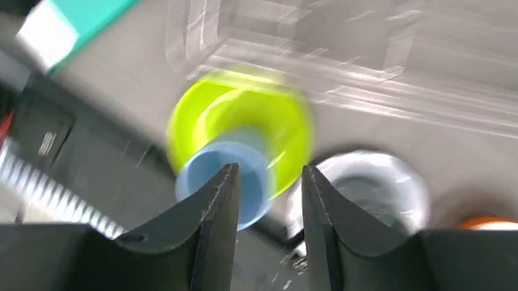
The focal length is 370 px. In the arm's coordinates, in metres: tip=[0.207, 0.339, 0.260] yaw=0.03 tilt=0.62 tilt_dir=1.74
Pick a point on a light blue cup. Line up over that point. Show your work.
Light blue cup: pixel (242, 146)
Where the gripper would land: (297, 82)
Error right in the picture ≈ -0.039 m
Error up in the picture ≈ -0.038 m
Picture right, in the arm's axes = (cos(yaw), sin(yaw)) = (cos(0.03), sin(0.03)) = (1.000, 0.030)
Picture up, in the arm's axes = (-sin(yaw), cos(yaw)) = (-0.030, 1.000)
Move = error right × picture right + error up × picture up = -0.039 × (1.000, 0.030) + (-0.038) × (-0.030, 1.000) = (-0.038, -0.039) m
Goal = tip + move = (0.207, 0.339) + (-0.038, -0.039) = (0.169, 0.300) m
Length of the move = √((-0.038)² + (-0.039)²) = 0.054 m
Lined up before the move (within 0.02 m)? 0.054 ≥ 0.02, so no
